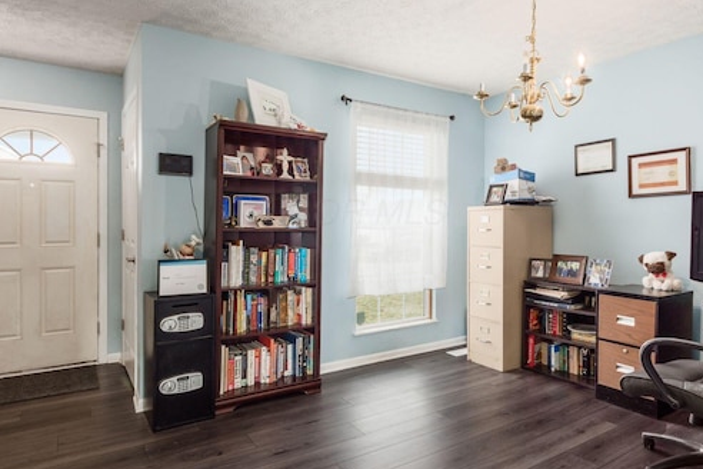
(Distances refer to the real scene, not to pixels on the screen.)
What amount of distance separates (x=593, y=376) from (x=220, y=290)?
285 cm

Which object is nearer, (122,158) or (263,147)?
(263,147)

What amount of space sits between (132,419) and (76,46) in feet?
8.71

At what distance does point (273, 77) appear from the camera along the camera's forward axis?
132 inches

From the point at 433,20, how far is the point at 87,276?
3.43 meters

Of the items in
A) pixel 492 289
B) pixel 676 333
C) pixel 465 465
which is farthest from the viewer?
pixel 492 289

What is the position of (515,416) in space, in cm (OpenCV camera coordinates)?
(104, 115, 284)

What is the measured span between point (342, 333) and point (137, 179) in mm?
1989

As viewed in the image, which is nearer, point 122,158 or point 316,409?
point 316,409

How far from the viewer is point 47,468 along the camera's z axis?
7.43 feet

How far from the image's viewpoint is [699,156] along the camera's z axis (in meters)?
2.99

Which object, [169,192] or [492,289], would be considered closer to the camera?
[169,192]

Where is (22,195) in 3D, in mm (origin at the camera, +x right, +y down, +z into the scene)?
(-2631, -320, 3498)

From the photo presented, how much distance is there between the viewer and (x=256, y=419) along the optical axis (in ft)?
9.19

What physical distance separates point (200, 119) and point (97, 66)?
1.32m

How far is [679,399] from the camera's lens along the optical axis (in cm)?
200

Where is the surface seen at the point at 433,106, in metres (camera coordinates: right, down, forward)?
(0.79, -1.24, 4.16)

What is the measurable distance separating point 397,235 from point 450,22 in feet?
5.93

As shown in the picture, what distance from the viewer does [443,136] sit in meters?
4.18

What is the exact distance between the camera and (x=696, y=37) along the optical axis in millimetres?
2953

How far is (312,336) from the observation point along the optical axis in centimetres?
326

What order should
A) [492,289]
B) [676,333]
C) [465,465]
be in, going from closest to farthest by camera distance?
1. [465,465]
2. [676,333]
3. [492,289]

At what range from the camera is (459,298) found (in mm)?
4426
